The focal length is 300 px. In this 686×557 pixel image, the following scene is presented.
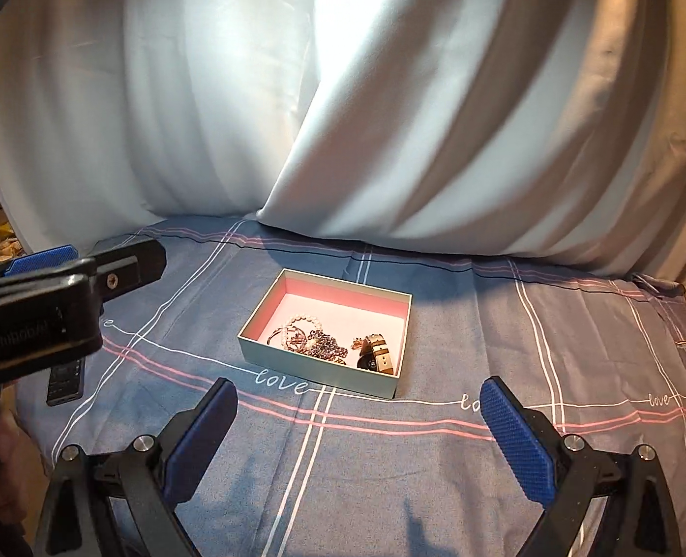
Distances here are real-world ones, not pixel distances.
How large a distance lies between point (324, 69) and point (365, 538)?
56.0 cm

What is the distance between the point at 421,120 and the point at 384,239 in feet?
0.74

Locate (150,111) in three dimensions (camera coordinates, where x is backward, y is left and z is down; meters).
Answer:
(-0.420, 0.365, -0.318)

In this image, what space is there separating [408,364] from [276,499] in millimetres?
240

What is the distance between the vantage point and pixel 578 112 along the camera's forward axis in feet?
0.92

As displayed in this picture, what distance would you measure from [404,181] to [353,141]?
0.10 meters

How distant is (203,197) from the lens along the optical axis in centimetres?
63.5

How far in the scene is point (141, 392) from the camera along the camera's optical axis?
312 millimetres

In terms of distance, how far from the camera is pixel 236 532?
0.631 feet

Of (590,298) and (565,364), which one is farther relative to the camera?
(590,298)

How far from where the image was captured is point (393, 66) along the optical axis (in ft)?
0.89

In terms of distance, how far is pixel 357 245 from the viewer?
0.61m

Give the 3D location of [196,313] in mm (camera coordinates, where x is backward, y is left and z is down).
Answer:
(-446, 236, 55)

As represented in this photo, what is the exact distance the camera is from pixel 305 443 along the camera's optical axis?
294mm

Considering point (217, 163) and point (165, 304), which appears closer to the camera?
point (165, 304)

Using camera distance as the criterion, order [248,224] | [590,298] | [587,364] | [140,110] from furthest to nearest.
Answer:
1. [248,224]
2. [590,298]
3. [140,110]
4. [587,364]

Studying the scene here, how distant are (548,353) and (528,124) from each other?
1.133 feet

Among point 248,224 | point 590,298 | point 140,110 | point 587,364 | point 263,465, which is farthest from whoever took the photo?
point 248,224

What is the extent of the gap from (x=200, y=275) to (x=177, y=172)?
245 millimetres

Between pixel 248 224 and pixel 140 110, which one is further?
pixel 248 224

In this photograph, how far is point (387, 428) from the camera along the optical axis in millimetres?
308

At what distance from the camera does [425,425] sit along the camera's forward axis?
1.000 ft

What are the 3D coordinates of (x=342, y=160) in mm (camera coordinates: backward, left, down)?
(-383, 2, -158)
